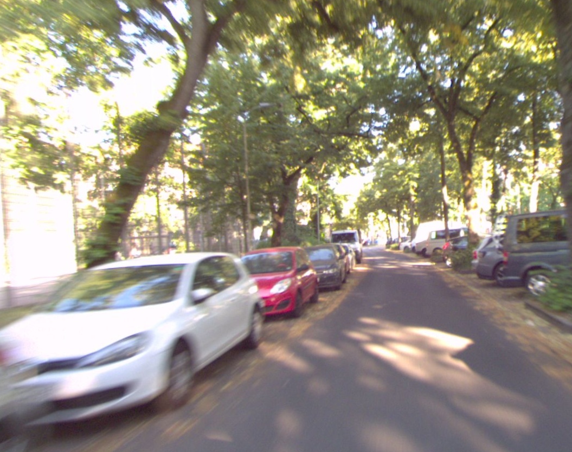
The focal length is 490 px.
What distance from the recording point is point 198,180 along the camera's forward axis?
2298cm

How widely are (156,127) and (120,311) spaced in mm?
5926

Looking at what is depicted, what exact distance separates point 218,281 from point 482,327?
458cm

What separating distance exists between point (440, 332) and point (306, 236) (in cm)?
3235

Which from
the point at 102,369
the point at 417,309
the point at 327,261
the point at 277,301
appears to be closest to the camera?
the point at 102,369

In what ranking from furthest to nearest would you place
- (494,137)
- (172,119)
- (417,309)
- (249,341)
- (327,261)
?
(494,137) > (327,261) > (172,119) > (417,309) > (249,341)

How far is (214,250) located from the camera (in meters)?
26.1

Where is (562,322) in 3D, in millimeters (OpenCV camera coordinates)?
(4384, 1537, 7034)

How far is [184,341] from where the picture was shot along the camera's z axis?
5.37 meters

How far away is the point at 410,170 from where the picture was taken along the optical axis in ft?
160

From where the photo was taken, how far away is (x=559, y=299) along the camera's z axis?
737 cm

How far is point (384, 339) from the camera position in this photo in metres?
7.84

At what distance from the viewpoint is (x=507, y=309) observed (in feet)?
31.5

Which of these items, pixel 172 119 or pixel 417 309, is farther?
pixel 172 119

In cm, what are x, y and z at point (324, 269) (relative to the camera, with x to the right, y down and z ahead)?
(126, 131, 1493)

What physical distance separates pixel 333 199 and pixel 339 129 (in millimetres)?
23307

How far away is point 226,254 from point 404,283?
13.0 m

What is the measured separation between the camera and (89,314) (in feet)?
19.7

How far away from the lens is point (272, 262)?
11194 millimetres

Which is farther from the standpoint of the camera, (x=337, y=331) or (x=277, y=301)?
(x=277, y=301)

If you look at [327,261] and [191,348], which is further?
[327,261]

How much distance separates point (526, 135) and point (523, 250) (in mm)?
18975

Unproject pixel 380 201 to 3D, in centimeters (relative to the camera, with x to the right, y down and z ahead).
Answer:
(1259, -324, 6325)
